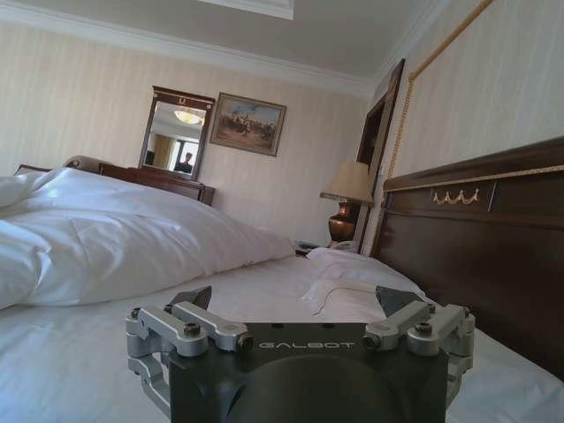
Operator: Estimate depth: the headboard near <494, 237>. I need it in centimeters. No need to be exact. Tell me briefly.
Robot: The camera is separated from the headboard near <494, 237> by 104 centimeters.
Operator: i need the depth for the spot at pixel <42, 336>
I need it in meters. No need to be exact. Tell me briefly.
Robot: The depth of the spot at pixel <42, 336> is 0.58 meters.
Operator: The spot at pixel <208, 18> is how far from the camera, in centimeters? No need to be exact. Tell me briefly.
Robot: The distance between the lens and the spot at pixel <208, 18> is 338 centimeters.
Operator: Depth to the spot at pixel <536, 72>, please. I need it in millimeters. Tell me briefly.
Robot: From where the picture was taken, the spot at pixel <536, 72> is about 1087 millimeters away.
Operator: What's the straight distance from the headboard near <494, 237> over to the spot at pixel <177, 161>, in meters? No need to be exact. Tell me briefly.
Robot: distance from the headboard near <494, 237> to the spot at pixel <177, 161> is roughly 3.61 meters
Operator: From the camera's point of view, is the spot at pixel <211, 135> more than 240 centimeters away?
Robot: yes
